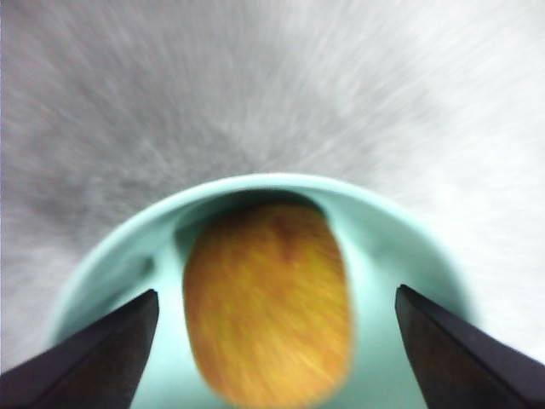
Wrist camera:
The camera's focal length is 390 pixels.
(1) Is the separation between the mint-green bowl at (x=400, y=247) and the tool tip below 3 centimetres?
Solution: no
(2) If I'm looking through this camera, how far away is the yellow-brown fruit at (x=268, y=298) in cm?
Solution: 11.4
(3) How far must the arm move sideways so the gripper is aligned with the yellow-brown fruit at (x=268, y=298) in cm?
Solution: left: 0.4
